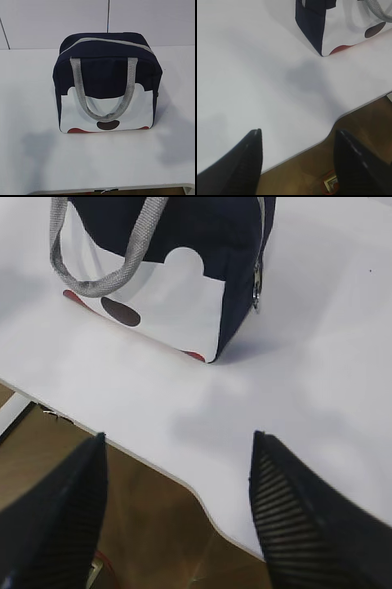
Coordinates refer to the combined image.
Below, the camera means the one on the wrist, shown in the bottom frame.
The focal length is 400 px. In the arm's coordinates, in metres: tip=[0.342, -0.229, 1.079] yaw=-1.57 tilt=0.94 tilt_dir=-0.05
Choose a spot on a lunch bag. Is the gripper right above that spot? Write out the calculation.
Lunch bag: pixel (188, 303)
Where the gripper would land: (151, 556)
Gap right in the picture ≈ 0.031 m
Gap up in the picture ≈ 0.234 m
Picture right, in the arm's axes = (cos(yaw), sin(yaw)) = (cos(-1.57), sin(-1.57)) = (0.001, -1.000)
Picture up, in the arm's axes = (-sin(yaw), cos(yaw)) = (1.000, 0.001)
Move = gap right * picture right + gap up * picture up = 0.031 * (0.001, -1.000) + 0.234 * (1.000, 0.001) = (0.234, -0.031) m
New position = tip + move = (0.342, -0.229) + (0.234, -0.031) = (0.576, -0.260) m
Distance to move = sqrt(0.234^2 + (-0.031)^2) = 0.236 m
Lined up (within 0.02 m)? 0.236 >= 0.02, so no
